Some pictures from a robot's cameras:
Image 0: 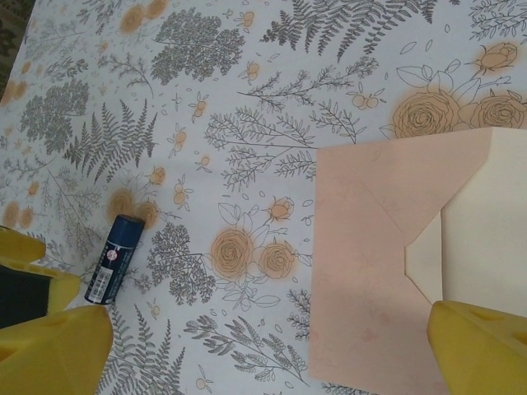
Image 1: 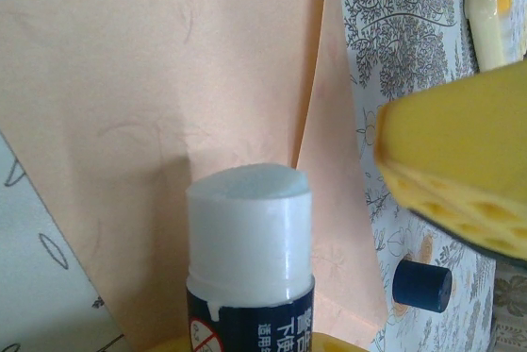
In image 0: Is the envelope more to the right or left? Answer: Right
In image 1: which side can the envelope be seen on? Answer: Left
